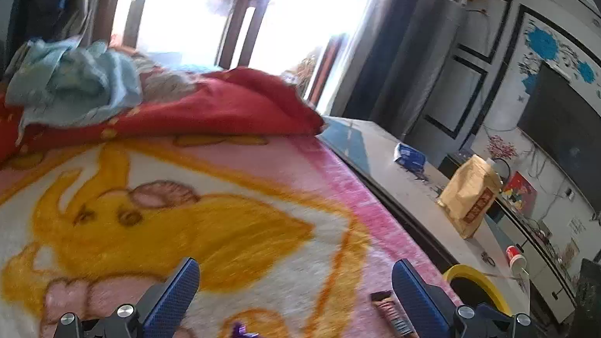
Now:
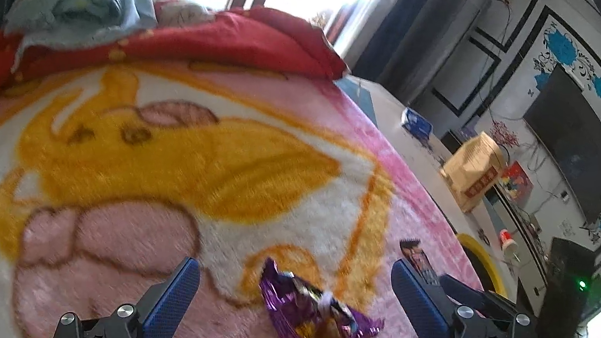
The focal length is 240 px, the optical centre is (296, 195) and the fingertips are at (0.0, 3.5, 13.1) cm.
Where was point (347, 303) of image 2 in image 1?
out of view
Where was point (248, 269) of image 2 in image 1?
[223, 330]
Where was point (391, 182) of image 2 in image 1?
[367, 235]
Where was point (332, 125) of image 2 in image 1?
[309, 186]
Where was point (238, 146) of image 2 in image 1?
[216, 222]
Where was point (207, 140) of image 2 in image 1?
[189, 219]
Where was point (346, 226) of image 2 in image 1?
[315, 287]
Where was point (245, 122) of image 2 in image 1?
[223, 197]
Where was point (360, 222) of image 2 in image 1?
[330, 280]
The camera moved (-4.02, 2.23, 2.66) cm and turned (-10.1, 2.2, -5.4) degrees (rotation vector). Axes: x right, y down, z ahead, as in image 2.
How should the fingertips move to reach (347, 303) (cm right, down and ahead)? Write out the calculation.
Match in image 1: out of view, so can't triangulate
Depth by eye ~ 15.6 cm
Right of the camera ~ 3.7 cm
Down from the camera ~ 7.7 cm
From the fingertips = (right, down, depth) - fingertips = (3.7, 7.7, 15.6) - (0.0, 3.5, 13.1) = (3.7, 4.2, 2.5) cm
Between the fingers? no
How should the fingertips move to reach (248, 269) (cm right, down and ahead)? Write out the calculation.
Match in image 1: (223, 330)
Lens distortion: too large to triangulate
Depth by eye ~ 14.3 cm
Right of the camera ~ -3.0 cm
Down from the camera ~ 4.6 cm
From the fingertips = (right, down, depth) - fingertips = (-3.0, 4.6, 14.3) - (0.0, 3.5, 13.1) = (-3.0, 1.1, 1.2) cm
Between the fingers? maybe
